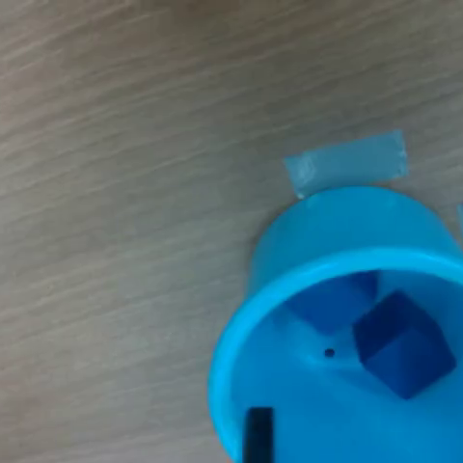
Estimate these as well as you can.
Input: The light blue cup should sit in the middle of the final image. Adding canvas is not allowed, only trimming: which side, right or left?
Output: Left
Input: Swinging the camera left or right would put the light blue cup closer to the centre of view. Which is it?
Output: Right
